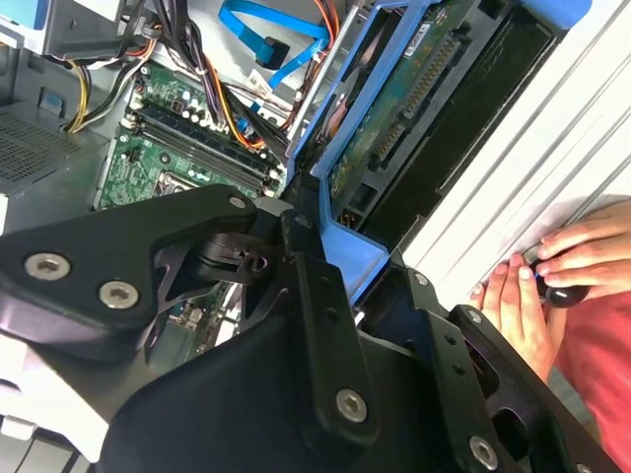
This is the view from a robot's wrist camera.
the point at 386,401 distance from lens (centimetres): 7.8
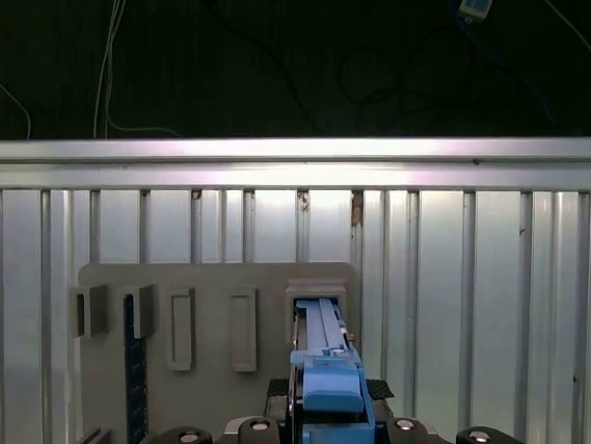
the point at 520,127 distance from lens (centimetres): 110.5
